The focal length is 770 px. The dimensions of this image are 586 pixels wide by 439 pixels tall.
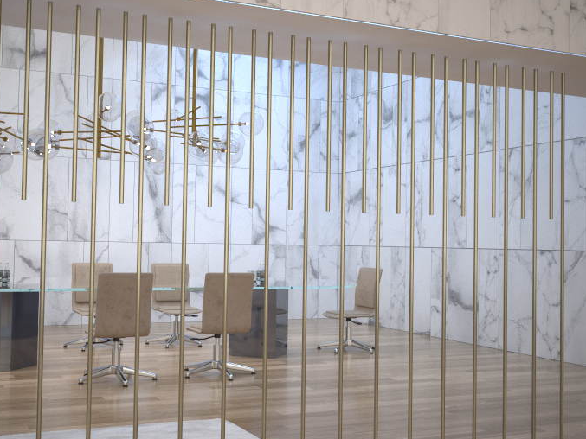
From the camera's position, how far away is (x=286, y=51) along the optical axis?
488 cm

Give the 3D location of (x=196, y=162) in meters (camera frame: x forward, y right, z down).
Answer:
(12.20, -1.55, -0.92)

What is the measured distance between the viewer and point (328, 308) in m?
13.2

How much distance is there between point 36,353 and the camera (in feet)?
25.0

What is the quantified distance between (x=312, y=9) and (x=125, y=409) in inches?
132

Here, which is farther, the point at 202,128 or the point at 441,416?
the point at 202,128

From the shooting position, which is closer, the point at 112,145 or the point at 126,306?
the point at 126,306

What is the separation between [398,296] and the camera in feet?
38.3

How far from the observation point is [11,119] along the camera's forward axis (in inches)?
430

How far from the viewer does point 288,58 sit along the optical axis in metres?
5.07

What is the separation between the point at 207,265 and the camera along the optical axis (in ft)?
40.2

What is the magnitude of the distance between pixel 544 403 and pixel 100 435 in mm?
3649

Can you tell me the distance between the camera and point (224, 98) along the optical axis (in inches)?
490

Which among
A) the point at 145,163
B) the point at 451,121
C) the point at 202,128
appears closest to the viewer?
the point at 145,163

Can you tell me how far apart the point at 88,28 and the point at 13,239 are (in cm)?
726

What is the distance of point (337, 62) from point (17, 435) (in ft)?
10.5

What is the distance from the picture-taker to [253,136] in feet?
13.7

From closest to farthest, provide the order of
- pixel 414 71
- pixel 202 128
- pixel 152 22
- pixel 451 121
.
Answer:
pixel 152 22 < pixel 414 71 < pixel 451 121 < pixel 202 128

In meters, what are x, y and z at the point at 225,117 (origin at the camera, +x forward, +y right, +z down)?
(12.44, -1.10, -1.67)

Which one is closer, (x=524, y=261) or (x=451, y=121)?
(x=524, y=261)

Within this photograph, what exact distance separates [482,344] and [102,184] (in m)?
5.92

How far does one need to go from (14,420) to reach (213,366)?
2.37 meters

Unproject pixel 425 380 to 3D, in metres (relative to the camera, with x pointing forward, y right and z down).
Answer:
(7.34, 1.25, 1.53)
